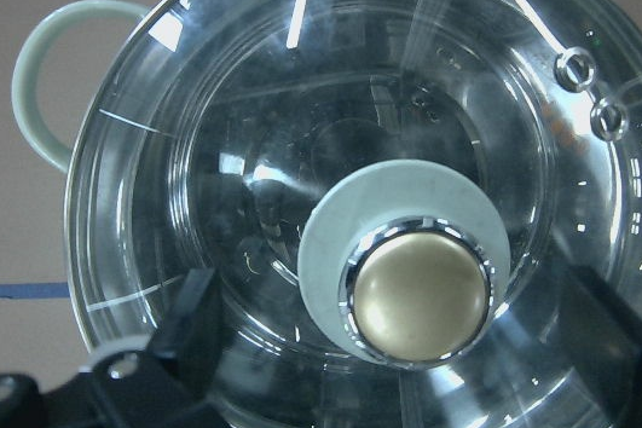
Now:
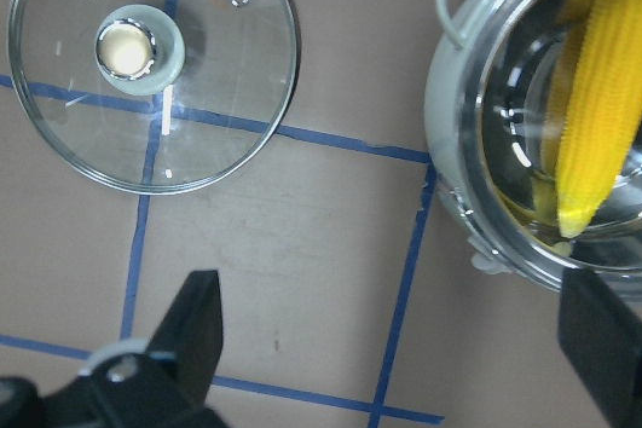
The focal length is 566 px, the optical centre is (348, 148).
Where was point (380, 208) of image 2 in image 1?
hidden
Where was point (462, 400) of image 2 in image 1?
out of view
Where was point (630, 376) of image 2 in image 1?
on the gripper
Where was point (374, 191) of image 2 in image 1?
hidden
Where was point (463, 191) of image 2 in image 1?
hidden
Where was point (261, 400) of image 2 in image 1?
out of view
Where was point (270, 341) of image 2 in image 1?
out of view
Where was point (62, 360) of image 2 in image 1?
out of view
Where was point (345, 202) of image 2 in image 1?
hidden
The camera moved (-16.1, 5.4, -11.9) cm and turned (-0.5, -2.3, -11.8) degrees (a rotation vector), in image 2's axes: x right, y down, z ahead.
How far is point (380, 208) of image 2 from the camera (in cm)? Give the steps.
Same point in image 1: hidden, so can't triangulate
Estimated depth ≈ 48.6 cm
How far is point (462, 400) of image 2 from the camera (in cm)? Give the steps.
Same point in image 1: out of view, so can't triangulate
Estimated depth ≈ 51.2 cm
